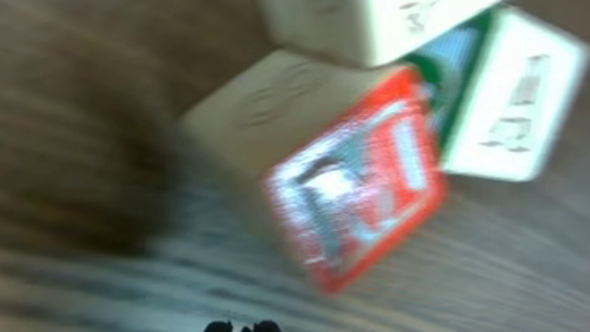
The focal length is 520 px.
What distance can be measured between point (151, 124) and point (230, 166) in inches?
0.78

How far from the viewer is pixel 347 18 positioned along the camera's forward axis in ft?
0.248

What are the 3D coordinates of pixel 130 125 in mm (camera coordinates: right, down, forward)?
(-29, -7, 89)

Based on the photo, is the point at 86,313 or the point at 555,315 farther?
the point at 555,315

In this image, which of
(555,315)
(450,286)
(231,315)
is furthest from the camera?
(555,315)

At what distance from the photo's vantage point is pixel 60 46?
7.8cm

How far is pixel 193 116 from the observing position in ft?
0.307

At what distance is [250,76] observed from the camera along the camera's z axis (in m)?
0.094

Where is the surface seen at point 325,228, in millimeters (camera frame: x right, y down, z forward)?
(4, 10, 81)

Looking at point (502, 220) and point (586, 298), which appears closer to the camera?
point (502, 220)

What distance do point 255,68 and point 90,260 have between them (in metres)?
0.047

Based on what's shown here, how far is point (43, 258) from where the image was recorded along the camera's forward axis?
0.289 ft

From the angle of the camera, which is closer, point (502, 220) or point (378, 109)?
point (378, 109)

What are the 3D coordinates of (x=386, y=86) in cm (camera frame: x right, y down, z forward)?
(1.3, -1.2, 7.8)

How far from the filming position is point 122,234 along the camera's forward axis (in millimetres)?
95

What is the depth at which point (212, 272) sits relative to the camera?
111 millimetres

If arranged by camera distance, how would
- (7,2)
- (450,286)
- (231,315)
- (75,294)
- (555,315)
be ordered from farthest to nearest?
(555,315) → (450,286) → (231,315) → (75,294) → (7,2)

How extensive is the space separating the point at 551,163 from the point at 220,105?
125 mm

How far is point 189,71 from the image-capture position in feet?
0.300

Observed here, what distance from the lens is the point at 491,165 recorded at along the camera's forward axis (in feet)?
0.332

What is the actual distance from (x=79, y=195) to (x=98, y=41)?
0.027 meters

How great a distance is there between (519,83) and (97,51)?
0.074m

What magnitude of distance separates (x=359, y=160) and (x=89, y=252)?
0.173 ft
